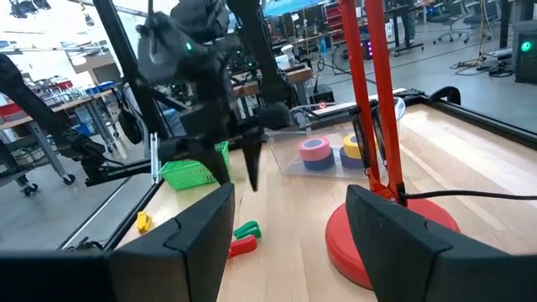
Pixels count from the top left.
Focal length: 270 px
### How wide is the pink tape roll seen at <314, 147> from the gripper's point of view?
Approx. 0.05 m

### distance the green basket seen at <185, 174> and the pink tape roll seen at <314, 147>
Approx. 0.30 m

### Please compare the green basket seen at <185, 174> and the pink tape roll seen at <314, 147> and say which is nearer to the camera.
The pink tape roll

